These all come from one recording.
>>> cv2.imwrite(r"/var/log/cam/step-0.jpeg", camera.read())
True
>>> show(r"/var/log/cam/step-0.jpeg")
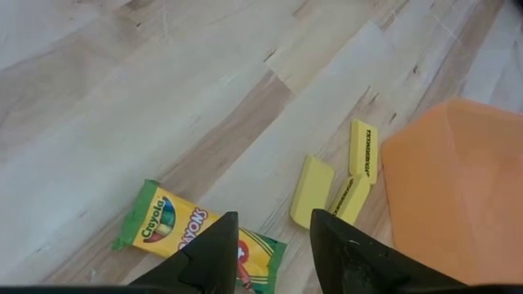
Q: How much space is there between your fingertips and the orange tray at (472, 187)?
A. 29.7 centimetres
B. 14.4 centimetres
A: A.
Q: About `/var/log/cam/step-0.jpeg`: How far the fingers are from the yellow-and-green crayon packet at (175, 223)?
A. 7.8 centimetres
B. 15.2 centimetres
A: A.
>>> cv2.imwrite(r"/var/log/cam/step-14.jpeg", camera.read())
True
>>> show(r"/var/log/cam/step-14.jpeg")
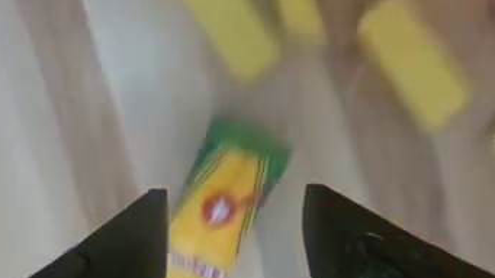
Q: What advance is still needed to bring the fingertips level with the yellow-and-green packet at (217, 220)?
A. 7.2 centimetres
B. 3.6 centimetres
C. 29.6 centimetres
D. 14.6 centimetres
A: A.
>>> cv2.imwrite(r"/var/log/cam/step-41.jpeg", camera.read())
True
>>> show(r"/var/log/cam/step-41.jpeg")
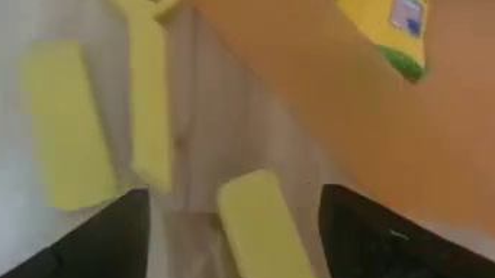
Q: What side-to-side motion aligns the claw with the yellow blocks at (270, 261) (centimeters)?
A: right 1.3 centimetres
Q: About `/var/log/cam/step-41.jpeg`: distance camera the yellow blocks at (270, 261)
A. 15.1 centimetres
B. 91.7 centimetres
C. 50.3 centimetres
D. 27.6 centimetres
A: A.
